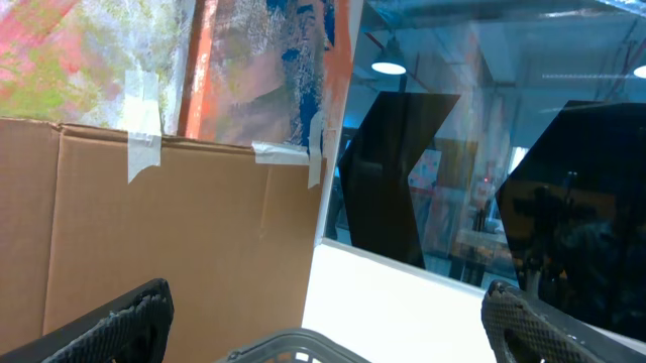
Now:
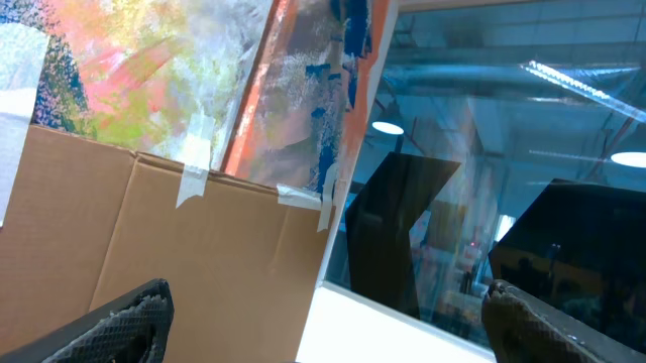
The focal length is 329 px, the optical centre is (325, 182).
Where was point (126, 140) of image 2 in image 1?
[42, 111]
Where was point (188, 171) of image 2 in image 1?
[134, 140]
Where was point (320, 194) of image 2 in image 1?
[306, 147]
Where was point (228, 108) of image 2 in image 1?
[173, 59]
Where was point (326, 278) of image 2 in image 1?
[325, 235]
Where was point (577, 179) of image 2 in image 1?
[596, 100]
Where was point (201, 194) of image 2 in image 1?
[157, 163]
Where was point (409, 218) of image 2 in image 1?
[411, 161]
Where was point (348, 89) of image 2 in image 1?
[324, 23]
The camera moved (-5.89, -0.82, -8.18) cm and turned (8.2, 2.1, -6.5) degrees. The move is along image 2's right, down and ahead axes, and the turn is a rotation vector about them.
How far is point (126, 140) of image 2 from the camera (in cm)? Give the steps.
Same point in image 1: (42, 111)
Lens distortion: small
Corrected for the turn = (42, 111) rotated by (-8.2, -2.1, 6.5) degrees = (36, 125)
Parallax in x = 36 - 126 = -90 px
Pixels from centre = 36 - 325 = -289 px
Depth = (focal length · move right - pixels from centre · move ahead) / parallax = (329 · (-5.89) - (-289) · (-8.18)) / (-90) = (-1937.81 - 2364.02) / (-90) = -4301.83 / (-90) = 47.8 cm
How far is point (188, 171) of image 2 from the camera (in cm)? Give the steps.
Same point in image 1: (134, 140)
Lens distortion: small
Corrected for the turn = (134, 140) rotated by (-8.2, -2.1, 6.5) degrees = (124, 165)
Parallax in x = 124 - 188 = -64 px
Pixels from centre = 124 - 325 = -201 px
Depth = (focal length · move right - pixels from centre · move ahead) / parallax = (329 · (-5.89) - (-201) · (-8.18)) / (-64) = (-1937.81 - 1644.18) / (-64) = -3581.99 / (-64) = 56.0 cm
